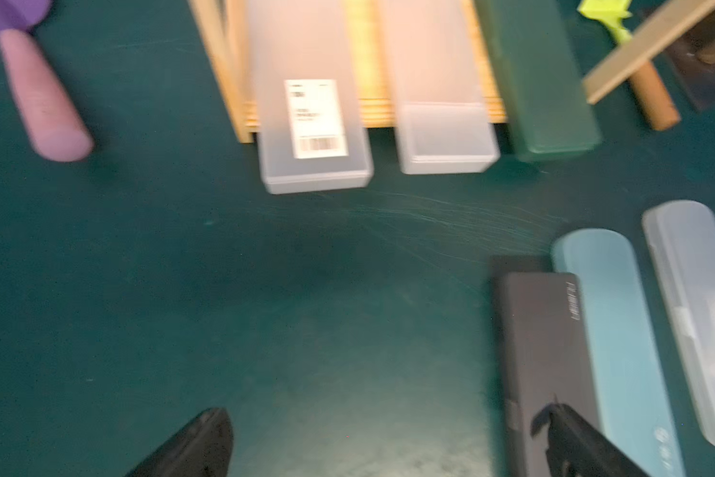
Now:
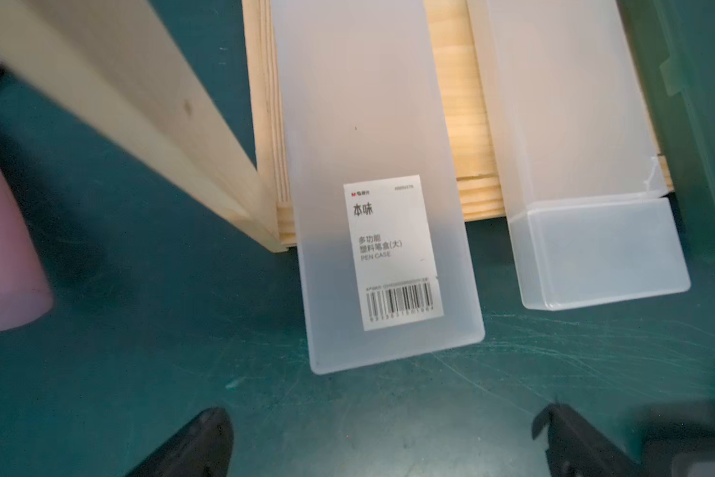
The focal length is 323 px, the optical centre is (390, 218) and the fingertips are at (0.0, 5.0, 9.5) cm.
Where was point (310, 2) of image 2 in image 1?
out of view
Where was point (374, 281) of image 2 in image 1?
[304, 133]
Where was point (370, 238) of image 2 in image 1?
[302, 110]
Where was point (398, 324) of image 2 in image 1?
[318, 156]
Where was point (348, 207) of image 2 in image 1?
[288, 92]
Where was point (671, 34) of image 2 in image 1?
[496, 22]
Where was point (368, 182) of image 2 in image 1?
[301, 80]
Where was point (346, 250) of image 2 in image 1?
[286, 115]
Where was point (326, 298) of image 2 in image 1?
[274, 139]
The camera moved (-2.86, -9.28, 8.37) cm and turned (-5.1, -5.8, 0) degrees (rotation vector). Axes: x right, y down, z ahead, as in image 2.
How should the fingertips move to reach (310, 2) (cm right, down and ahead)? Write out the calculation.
Match in image 1: out of view, so can't triangulate
Estimated depth ≈ 15.0 cm
Right of the camera ≈ -3.7 cm
Down from the camera ≈ -9.4 cm
From the fingertips = (right, down, depth) − fingertips = (-3.7, -9.4, 15.0) − (0.0, 5.0, 9.5) = (-3.7, -14.4, 5.5) cm
Would closing now pinch that exact spot? no
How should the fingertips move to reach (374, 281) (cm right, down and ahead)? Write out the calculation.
Match in image 1: (304, 133)
Lens distortion: small
Without the rotation = (304, 133) rotated by (5.1, 5.8, 0) degrees = (336, 104)
Parallax in y = 104 − 281 = -177 px
Pixels from centre = 104 − 218 = -114 px
Depth = (focal length × move down − pixels from centre × move ahead) ÷ parallax = (323 × (-9.28) − (-114) × 8.37) ÷ (-177) = (-2997.44 − (-954.18)) ÷ (-177) = -2043.26 ÷ (-177) = 11.5 cm
Right of the camera ≈ -0.6 cm
Down from the camera ≈ 2.1 cm
From the fingertips = (right, down, depth) − fingertips = (-0.6, 2.1, 11.5) − (0.0, 5.0, 9.5) = (-0.6, -2.9, 2.0) cm
Would closing now pinch that exact spot? no
